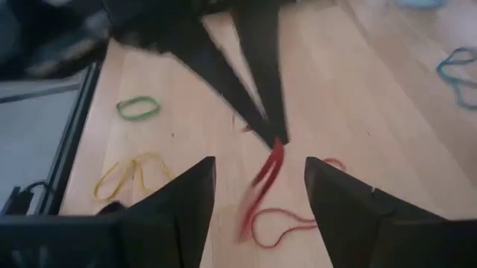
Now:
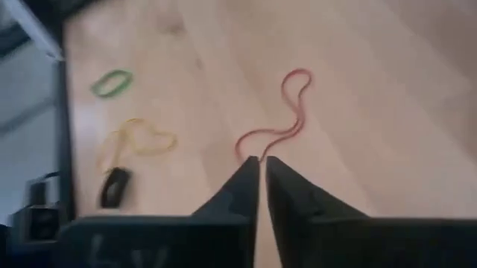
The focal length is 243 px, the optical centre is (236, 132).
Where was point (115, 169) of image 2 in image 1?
[115, 202]
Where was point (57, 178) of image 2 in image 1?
[43, 187]
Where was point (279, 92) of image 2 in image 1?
hidden
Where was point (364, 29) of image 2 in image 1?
[402, 141]
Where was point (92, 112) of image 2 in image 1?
[109, 130]
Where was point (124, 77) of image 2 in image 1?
[153, 107]
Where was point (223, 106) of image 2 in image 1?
[248, 171]
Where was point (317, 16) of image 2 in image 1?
[358, 114]
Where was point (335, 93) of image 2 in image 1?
hidden
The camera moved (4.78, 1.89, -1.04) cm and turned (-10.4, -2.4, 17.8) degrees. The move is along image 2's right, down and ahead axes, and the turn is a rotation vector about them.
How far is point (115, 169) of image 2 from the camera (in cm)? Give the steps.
Same point in image 1: (115, 202)
Lens distortion: small
Without the rotation = (115, 202) rotated by (10.4, 2.4, -17.8) degrees = (151, 186)
Shift in x = 151 - 115 = 36 px
Pixels from centre = 151 - 236 = -85 px
Depth = (focal length * move right - pixels from centre * move ahead) / shift = (243 * 4.78 - (-85) * (-1.04)) / 36 = (1161.54 - 88.4) / 36 = 1073.14 / 36 = 29.8 cm
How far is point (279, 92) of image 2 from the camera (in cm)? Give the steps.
Same point in image 1: hidden, so can't triangulate
Depth by eye: about 29.2 cm
